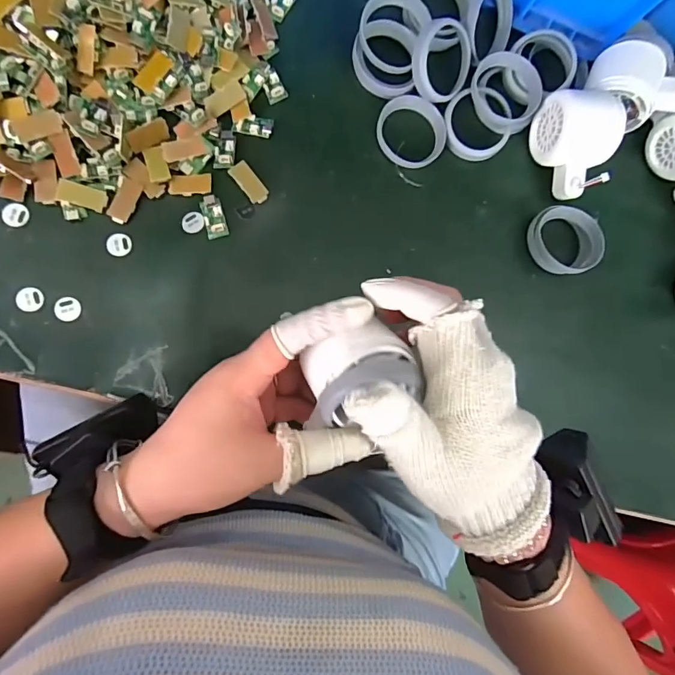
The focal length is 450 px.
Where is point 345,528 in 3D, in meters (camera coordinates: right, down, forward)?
(0.006, 0.143, 0.338)

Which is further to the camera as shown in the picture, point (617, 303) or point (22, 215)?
point (617, 303)

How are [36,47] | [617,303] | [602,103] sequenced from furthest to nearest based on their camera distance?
[617,303] > [602,103] > [36,47]

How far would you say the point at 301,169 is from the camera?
0.36 meters

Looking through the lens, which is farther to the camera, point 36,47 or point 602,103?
point 602,103

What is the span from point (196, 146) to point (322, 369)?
21.5cm

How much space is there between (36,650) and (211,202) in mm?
277

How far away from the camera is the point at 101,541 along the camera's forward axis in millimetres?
226

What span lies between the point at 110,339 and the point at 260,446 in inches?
6.10

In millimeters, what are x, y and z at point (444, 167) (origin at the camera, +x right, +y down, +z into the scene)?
(93, -148, 391)

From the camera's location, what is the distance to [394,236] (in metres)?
0.37

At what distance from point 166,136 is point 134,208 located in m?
0.06

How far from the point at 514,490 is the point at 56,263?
32.9 centimetres

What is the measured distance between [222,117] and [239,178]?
0.180ft

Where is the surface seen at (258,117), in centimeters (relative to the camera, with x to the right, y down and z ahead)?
(-6.2, -17.2, 35.2)

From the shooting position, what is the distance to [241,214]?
1.111 feet

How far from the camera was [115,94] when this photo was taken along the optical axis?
0.33 meters

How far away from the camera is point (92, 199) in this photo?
12.79 inches

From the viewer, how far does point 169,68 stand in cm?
33.5

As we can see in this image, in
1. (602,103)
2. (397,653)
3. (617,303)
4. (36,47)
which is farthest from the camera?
(617,303)

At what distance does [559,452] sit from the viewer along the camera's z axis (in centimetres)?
27.2

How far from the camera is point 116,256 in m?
0.33
